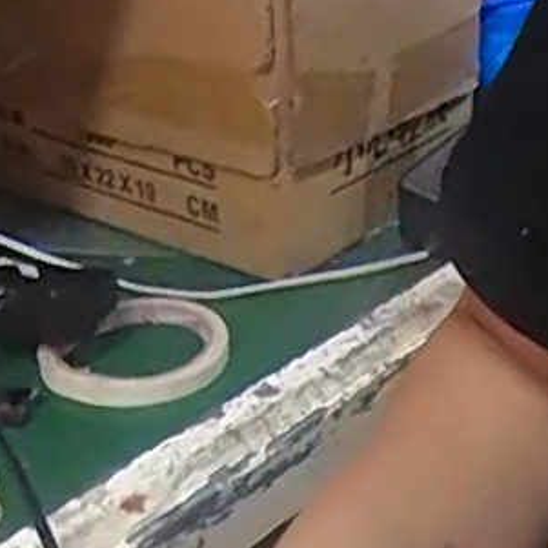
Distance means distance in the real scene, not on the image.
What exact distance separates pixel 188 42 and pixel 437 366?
28.0 cm

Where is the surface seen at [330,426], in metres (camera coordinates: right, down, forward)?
(0.027, 0.073, 0.494)

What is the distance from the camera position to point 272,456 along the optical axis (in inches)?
18.40

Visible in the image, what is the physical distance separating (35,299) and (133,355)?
8.3cm

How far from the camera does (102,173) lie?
2.284ft

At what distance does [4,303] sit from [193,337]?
12.0 cm

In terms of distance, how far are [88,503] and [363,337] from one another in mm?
177

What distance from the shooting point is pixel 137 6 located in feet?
1.976

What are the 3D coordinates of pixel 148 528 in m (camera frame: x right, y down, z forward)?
(-0.051, 0.104, 0.421)

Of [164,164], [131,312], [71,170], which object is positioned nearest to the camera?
[131,312]

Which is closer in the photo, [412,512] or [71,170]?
[412,512]

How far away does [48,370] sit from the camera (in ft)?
1.794

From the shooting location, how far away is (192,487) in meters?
0.443

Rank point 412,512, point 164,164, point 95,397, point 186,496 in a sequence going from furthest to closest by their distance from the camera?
point 164,164
point 95,397
point 186,496
point 412,512

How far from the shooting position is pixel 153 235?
0.688m

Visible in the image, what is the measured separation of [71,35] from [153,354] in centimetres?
24.6

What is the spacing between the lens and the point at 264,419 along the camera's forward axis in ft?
1.585

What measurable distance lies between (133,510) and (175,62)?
0.281 meters

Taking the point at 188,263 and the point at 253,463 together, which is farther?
the point at 188,263

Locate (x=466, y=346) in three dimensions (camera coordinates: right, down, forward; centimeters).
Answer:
(7.9, 3.0, 41.9)

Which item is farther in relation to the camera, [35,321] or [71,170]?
[71,170]

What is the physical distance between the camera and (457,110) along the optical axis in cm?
72.7

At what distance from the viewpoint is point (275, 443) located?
46.9 centimetres
